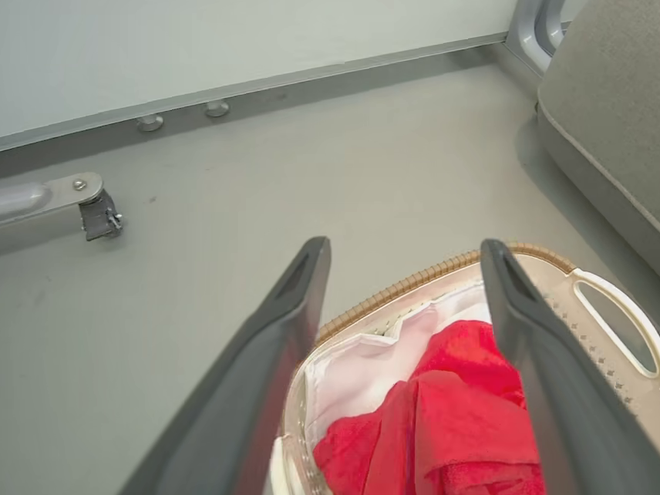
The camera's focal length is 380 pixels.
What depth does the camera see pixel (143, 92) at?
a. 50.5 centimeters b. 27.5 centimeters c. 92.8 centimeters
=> a
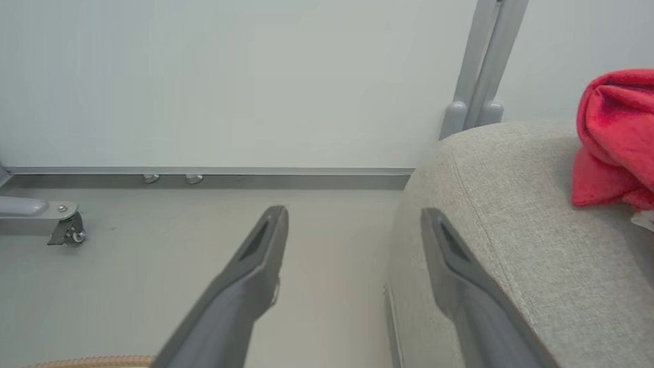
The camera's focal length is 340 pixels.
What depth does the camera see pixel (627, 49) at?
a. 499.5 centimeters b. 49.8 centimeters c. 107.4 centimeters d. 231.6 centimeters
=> b
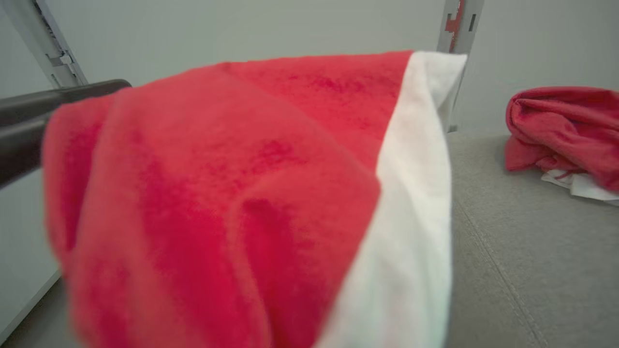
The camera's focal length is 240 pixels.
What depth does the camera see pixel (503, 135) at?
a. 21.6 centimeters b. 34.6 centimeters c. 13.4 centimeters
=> b
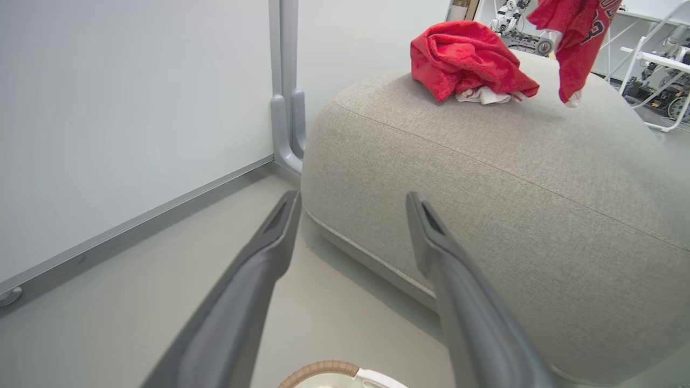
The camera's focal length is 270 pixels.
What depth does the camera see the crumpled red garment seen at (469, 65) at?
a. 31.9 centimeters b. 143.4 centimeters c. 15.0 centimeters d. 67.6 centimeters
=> a
